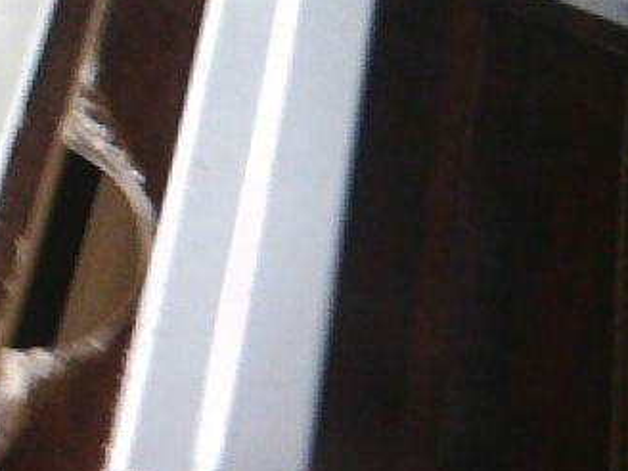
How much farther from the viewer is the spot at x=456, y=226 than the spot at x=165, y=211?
25 mm
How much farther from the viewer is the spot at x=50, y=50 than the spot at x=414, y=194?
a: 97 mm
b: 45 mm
a
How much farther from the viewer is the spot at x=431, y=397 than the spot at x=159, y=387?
26 mm
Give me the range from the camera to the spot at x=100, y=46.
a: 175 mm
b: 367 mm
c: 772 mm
a
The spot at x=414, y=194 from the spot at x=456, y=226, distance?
10 mm
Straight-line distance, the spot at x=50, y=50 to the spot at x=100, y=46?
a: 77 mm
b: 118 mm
b
